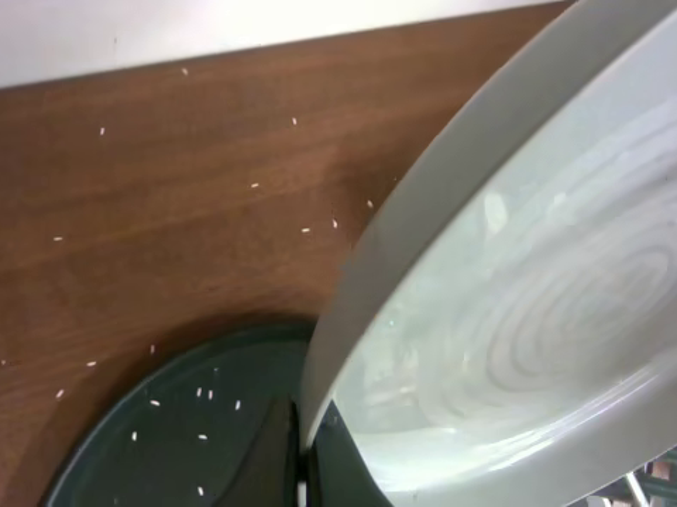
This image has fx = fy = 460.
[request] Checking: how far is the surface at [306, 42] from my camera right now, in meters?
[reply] 0.454
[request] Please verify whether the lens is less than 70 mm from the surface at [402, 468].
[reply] no
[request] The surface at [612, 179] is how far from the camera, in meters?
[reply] 0.103
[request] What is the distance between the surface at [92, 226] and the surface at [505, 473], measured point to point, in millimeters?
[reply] 327
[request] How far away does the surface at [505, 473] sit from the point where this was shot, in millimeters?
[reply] 171
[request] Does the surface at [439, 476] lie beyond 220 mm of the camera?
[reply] no
